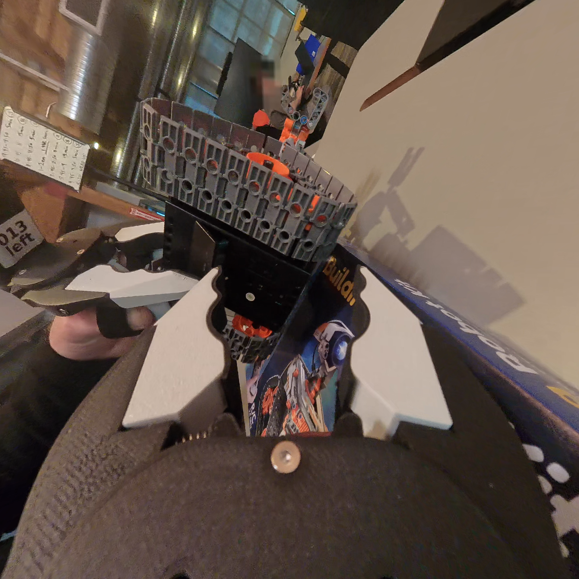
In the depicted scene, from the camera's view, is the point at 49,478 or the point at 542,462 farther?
the point at 542,462

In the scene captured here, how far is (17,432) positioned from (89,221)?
564.9 cm

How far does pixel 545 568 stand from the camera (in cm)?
4.0

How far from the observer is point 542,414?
0.077m

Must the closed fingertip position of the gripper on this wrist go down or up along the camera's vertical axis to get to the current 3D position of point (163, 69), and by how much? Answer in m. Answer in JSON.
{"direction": "up", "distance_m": 4.275}

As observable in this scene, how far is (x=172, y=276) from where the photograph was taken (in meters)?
0.163

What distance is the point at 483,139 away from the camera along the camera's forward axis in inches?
7.48

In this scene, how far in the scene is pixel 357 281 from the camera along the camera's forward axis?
125 mm

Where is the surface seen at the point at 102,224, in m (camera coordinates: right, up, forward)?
(-3.500, 1.216, 4.544)

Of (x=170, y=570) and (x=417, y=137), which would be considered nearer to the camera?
(x=170, y=570)

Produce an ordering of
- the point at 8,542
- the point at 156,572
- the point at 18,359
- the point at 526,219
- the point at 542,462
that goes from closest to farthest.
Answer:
the point at 156,572 < the point at 542,462 < the point at 526,219 < the point at 8,542 < the point at 18,359

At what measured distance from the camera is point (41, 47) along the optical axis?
7.686 ft

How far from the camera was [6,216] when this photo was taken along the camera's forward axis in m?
0.177

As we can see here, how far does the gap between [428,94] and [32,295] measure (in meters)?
0.411

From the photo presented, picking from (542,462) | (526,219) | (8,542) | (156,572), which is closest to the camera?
(156,572)

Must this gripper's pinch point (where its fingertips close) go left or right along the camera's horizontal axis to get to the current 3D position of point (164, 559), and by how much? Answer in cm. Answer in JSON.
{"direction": "left", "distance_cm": 2.0}

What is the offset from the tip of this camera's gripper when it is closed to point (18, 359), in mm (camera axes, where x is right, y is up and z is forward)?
(-2692, -710, 2258)

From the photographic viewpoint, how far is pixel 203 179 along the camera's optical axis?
0.129 meters

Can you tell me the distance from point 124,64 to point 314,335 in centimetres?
575.6

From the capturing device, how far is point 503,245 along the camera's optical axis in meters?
0.154

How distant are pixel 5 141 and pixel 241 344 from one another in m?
1.700

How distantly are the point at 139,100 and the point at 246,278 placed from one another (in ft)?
19.848

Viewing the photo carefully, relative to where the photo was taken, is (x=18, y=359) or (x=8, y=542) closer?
(x=8, y=542)

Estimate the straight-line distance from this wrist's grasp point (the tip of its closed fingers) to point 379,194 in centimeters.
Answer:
20.2

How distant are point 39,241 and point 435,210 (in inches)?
13.41

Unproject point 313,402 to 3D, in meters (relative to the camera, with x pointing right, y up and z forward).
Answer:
(0.018, -0.085, 0.183)

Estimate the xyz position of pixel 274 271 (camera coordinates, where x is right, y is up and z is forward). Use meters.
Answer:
(-0.010, 0.011, 0.153)
